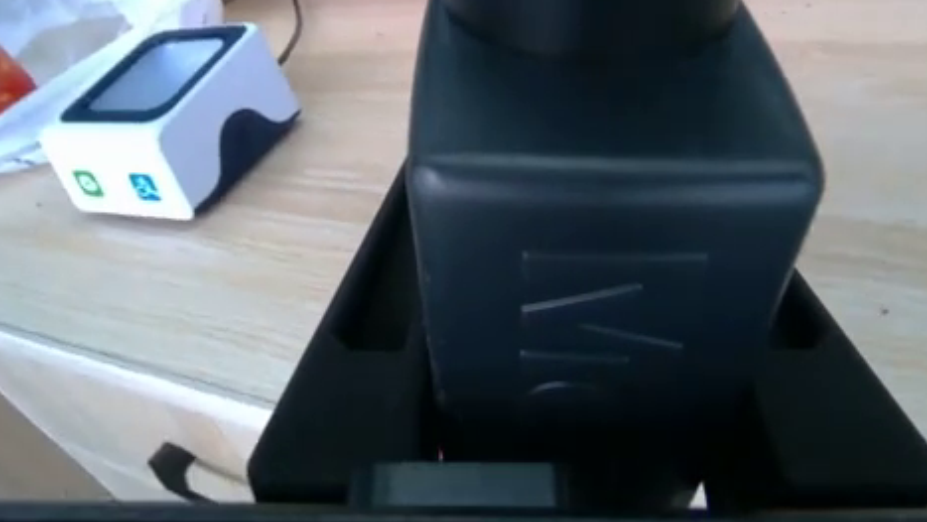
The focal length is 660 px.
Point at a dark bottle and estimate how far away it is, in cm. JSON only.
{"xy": [616, 181], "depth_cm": 5.6}
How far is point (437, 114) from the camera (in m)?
0.06
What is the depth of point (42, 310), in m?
0.33
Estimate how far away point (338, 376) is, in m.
0.08
